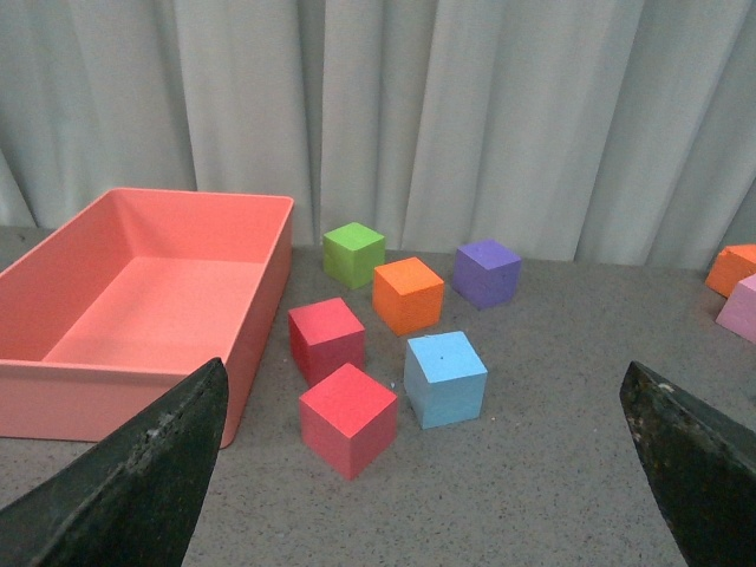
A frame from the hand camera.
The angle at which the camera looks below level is 32°.
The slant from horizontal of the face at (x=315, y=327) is 2°.
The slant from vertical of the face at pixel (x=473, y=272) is 1°.
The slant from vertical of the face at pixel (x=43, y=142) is 1°.
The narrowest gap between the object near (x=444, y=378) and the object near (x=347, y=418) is 27 mm.
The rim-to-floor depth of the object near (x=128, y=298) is 98 mm.
